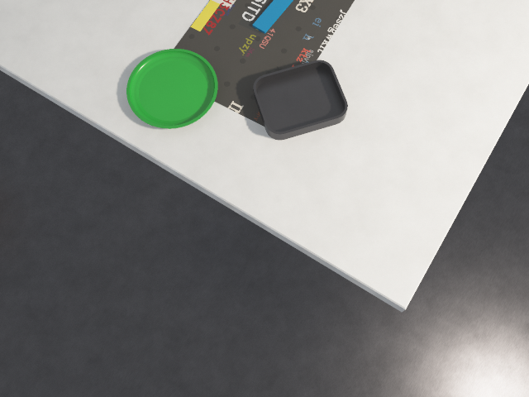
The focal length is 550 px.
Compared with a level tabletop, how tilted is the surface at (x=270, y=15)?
about 0 deg

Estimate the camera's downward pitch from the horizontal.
about 70 deg

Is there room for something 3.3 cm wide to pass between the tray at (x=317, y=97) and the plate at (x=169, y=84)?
yep

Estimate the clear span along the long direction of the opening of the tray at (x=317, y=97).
about 13.0 cm

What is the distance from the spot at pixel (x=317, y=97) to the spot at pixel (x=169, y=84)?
about 25.1 cm

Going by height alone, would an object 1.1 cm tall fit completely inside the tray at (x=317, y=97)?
yep

